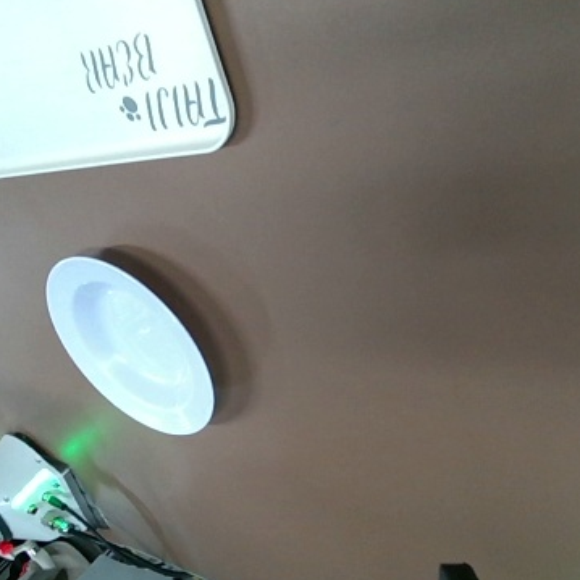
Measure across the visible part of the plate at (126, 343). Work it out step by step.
Actual span ≈ 21.7 cm
Edges: (52, 268), (207, 422)
Span in the image = √((207 − 52)² + (422 − 268)²) = 218 px
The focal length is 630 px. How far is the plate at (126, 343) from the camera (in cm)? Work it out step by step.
Distance from the camera = focal length × actual span ÷ span in the image = 630 × 21.7 ÷ 218 = 62.7 cm
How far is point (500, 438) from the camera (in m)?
0.477
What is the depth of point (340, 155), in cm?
40.7
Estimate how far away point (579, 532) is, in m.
0.490
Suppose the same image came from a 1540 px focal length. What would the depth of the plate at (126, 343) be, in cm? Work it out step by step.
Distance from the camera = focal length × actual span ÷ span in the image = 1540 × 21.7 ÷ 218 = 153.3 cm
